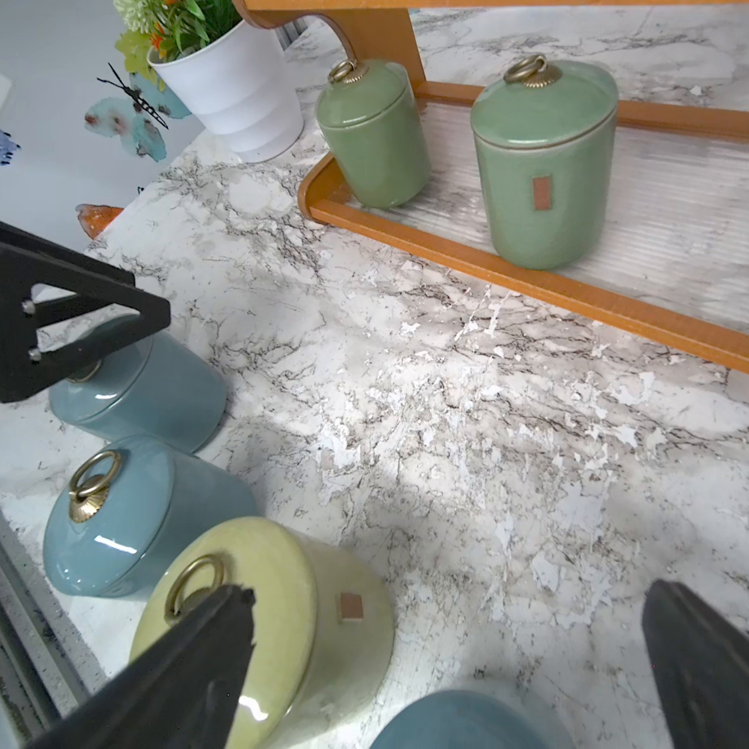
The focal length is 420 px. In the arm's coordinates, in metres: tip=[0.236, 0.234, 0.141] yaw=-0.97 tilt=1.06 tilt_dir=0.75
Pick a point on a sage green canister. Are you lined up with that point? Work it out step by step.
Sage green canister: pixel (545, 115)
Spot straight below the gripper: (510, 640)
Offset right in the picture ≈ 0.050 m
Offset up in the picture ≈ 0.209 m
Picture right, in the arm's axes = (cos(yaw), sin(yaw)) = (cos(-0.97), sin(-0.97)) = (0.565, -0.825)
Picture up, in the arm's axes = (-sin(yaw), cos(yaw)) = (0.825, 0.565)
Move = offset right · picture right + offset up · picture up = 0.050 · (0.565, -0.825) + 0.209 · (0.825, 0.565) = (0.201, 0.077) m
Target = tip + move = (0.236, 0.234) + (0.201, 0.077) = (0.437, 0.311) m
Length of the move = √(0.201² + 0.077²) = 0.215 m
Lined up (within 0.02 m)? 0.215 ≥ 0.02, so no
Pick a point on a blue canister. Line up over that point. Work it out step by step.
Blue canister: pixel (145, 495)
Spot straight below the gripper: (510, 640)
Offset right in the picture ≈ -0.164 m
Offset up in the picture ≈ 0.054 m
Picture right, in the arm's axes = (cos(yaw), sin(yaw)) = (cos(-0.97), sin(-0.97)) = (0.565, -0.825)
Picture up, in the arm's axes = (-sin(yaw), cos(yaw)) = (0.825, 0.565)
Move = offset right · picture right + offset up · picture up = -0.164 · (0.565, -0.825) + 0.054 · (0.825, 0.565) = (-0.048, 0.166) m
Target = tip + move = (0.236, 0.234) + (-0.048, 0.166) = (0.188, 0.400) m
Length of the move = √((-0.048)² + 0.166²) = 0.173 m
Lined up to begin with (within 0.02 m)? 0.173 ≥ 0.02, so no
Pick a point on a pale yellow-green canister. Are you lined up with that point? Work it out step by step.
Pale yellow-green canister: pixel (324, 610)
Spot straight below the gripper: (510, 640)
Offset right in the picture ≈ -0.060 m
Offset up in the picture ≈ 0.006 m
Picture right, in the arm's axes = (cos(yaw), sin(yaw)) = (cos(-0.97), sin(-0.97)) = (0.565, -0.825)
Picture up, in the arm's axes = (-sin(yaw), cos(yaw)) = (0.825, 0.565)
Move = offset right · picture right + offset up · picture up = -0.060 · (0.565, -0.825) + 0.006 · (0.825, 0.565) = (-0.029, 0.053) m
Target = tip + move = (0.236, 0.234) + (-0.029, 0.053) = (0.207, 0.287) m
Length of the move = √((-0.029)² + 0.053²) = 0.060 m
Lined up (within 0.02 m)? 0.060 ≥ 0.02, so no
